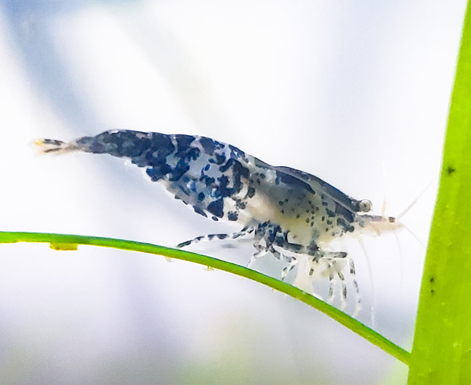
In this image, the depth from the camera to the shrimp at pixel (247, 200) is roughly 3 centimetres.
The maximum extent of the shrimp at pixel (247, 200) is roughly 2 centimetres.
